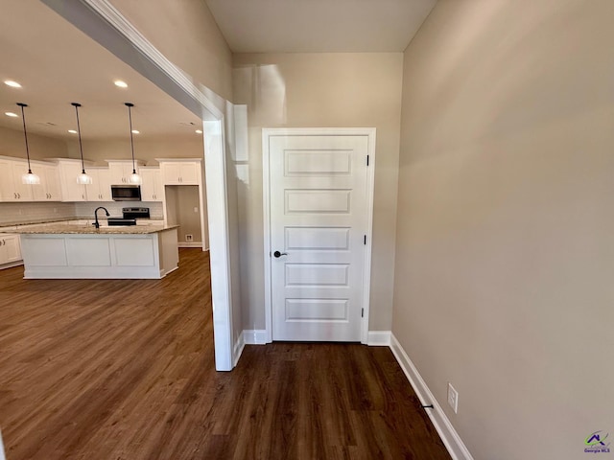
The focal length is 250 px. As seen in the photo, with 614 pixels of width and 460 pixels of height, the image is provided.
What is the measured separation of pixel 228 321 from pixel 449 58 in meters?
2.52

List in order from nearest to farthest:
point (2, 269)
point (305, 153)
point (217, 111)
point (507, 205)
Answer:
point (507, 205) → point (217, 111) → point (305, 153) → point (2, 269)

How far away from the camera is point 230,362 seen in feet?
7.38

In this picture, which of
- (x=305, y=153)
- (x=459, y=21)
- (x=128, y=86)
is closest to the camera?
(x=459, y=21)

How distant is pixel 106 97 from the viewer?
3.83m

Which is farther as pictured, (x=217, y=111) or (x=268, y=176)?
(x=268, y=176)

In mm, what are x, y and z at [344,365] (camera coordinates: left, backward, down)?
(-353, -2348, 1264)

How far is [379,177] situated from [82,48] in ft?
10.5

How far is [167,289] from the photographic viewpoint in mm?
4281

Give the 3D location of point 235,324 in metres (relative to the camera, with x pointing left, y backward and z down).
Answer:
(0.69, -2.42, 0.91)

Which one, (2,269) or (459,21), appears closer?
(459,21)

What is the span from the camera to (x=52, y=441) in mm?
1625

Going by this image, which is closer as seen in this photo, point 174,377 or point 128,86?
point 174,377

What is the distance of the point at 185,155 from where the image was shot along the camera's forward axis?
6.99 metres

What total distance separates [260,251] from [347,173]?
116 centimetres

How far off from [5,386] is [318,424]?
2577mm

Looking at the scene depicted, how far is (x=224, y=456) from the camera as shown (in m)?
1.53

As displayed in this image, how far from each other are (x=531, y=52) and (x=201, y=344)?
3268 millimetres

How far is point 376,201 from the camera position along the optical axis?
2.47 meters

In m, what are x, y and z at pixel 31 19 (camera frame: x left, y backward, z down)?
(2.27, -2.07, -1.73)

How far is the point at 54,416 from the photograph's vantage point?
1.81 m

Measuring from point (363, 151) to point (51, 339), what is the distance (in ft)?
12.8

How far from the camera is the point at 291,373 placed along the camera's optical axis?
224cm
